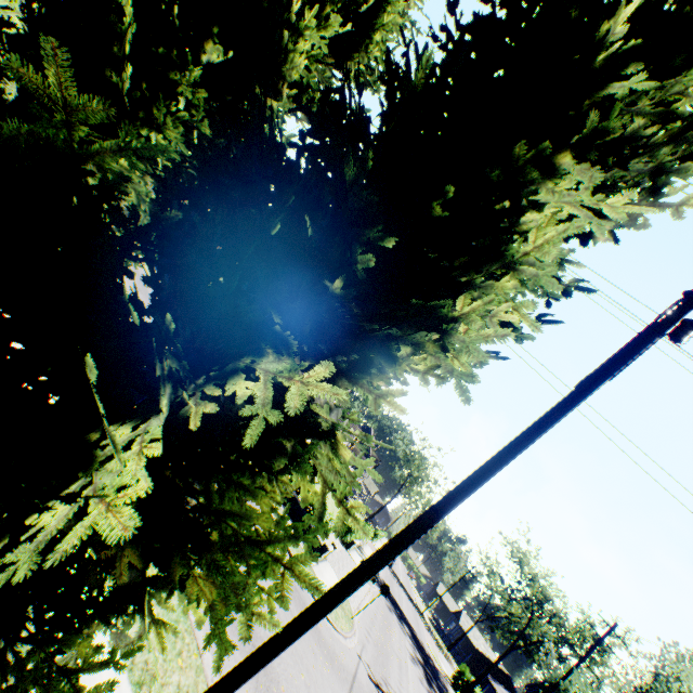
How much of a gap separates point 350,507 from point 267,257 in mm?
2606

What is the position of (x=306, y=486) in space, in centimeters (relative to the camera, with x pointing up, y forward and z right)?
(-141, 348, -40)

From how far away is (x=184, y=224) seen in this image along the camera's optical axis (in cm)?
345

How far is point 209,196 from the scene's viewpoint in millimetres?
3143

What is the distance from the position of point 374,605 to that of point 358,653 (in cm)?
1115

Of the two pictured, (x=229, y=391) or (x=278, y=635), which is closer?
(x=229, y=391)

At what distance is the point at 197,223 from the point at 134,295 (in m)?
1.00

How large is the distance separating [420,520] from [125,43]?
314 inches

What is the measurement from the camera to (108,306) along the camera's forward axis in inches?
103

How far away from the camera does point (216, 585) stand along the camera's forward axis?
2.12 m

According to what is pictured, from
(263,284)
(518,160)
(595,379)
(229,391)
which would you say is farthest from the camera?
(595,379)

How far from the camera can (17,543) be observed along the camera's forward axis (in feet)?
8.11

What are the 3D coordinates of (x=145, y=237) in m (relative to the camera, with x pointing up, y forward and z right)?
(0.71, 2.27, -1.31)

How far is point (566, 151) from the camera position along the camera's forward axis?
128 inches

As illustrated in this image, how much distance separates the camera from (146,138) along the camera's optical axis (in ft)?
20.1

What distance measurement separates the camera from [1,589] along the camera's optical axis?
2.27 meters

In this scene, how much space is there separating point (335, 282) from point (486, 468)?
11.7ft

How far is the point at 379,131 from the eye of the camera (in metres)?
3.03

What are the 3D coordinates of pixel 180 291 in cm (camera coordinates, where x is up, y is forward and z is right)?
(52, 332, -159)

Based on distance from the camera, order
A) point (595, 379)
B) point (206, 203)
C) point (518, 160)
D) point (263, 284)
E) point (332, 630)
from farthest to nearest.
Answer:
point (332, 630), point (595, 379), point (206, 203), point (518, 160), point (263, 284)

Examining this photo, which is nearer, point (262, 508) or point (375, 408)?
point (262, 508)

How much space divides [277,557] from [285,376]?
114cm

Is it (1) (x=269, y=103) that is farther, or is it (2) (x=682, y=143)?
(1) (x=269, y=103)
